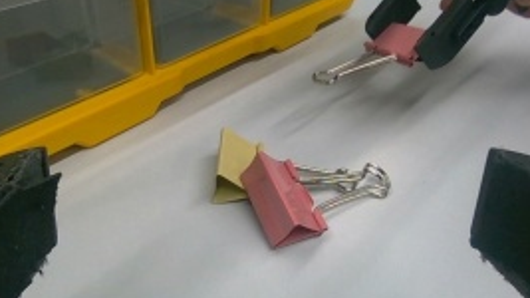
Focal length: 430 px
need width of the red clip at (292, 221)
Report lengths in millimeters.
about 27 millimeters
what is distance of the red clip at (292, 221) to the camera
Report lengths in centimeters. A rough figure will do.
about 19 centimeters
